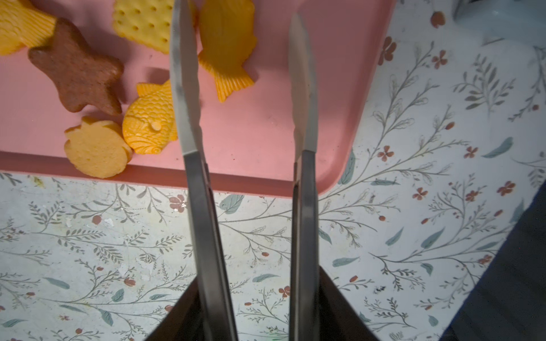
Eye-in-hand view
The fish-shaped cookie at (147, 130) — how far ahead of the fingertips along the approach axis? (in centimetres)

6.7 centimetres

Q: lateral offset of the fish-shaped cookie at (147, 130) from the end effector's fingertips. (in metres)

0.083 metres to the left

